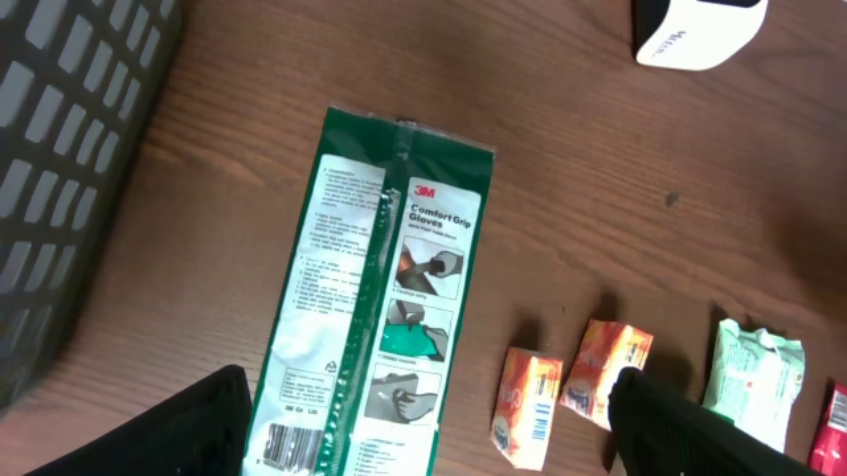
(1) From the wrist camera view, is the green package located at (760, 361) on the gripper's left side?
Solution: Nope
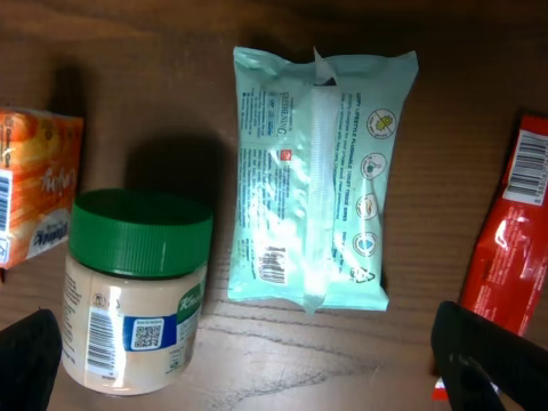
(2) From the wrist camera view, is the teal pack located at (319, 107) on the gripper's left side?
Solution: Nope
